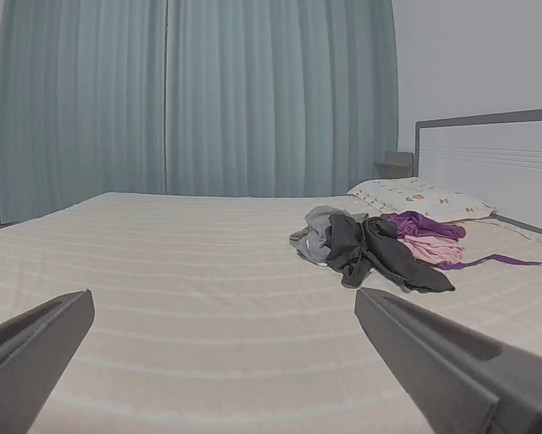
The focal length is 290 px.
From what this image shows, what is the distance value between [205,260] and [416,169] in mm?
1496

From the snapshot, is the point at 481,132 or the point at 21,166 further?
the point at 21,166

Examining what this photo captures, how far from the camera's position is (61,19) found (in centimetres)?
150.5

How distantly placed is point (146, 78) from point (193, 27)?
50.2 centimetres

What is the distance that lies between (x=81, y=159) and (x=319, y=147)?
1.77m

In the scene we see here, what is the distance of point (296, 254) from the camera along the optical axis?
2.777 ft

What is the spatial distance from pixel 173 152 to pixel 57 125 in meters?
1.00

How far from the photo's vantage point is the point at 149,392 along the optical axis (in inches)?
13.48

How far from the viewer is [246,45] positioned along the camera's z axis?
1719mm

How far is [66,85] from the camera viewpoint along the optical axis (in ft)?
5.45

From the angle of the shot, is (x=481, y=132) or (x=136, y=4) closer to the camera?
(x=481, y=132)

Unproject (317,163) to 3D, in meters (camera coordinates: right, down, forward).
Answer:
(0.329, -0.365, 1.980)

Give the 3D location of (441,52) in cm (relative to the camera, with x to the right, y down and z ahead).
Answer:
(100.0, -86.1, 133.4)

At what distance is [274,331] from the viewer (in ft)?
1.67

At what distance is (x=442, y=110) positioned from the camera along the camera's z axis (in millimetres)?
1436

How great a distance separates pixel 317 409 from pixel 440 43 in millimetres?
1781

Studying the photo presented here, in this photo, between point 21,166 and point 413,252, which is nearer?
point 413,252

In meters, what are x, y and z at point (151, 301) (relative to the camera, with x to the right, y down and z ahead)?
(-0.238, 0.181, 0.553)

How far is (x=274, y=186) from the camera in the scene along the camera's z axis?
6.537 ft

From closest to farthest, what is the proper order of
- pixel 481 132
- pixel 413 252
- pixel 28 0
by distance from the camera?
pixel 413 252 → pixel 481 132 → pixel 28 0

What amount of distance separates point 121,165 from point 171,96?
0.63 metres

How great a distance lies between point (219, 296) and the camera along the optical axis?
0.61 m

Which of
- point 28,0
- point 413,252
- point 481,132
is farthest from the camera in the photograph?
point 28,0
